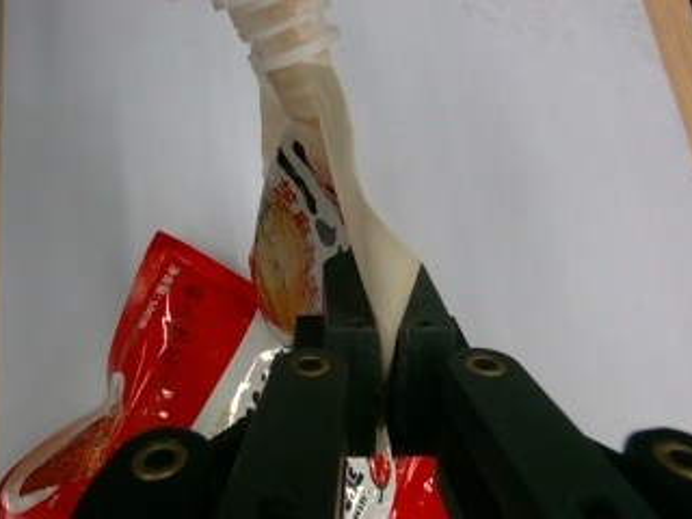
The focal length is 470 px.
<question>How far away does pixel (221, 401) sit from the point where this was shot?</question>
<answer>~238 millimetres</answer>
<question>Say the depth of pixel (180, 61).</question>
<answer>~295 millimetres</answer>
<question>Tell me which of pixel (124, 407) and pixel (74, 85) sits nearer to the lens.</question>
<answer>pixel (124, 407)</answer>
<question>How far off is pixel (89, 258) from whoever took this picture?</question>
<answer>~250 millimetres</answer>
<question>Estimate the true distance between pixel (221, 401) and pixel (124, 407).</question>
<answer>~46 millimetres</answer>
<question>Tell me the distance between the camera and pixel (636, 204).</question>
<answer>~364 millimetres</answer>
<question>What's the spatial distance between pixel (57, 61) and pixel (636, 204)?</question>
<answer>~412 millimetres</answer>
<question>What distance separates pixel (74, 85) from pixel (89, 258)?</question>
<answer>~108 millimetres</answer>
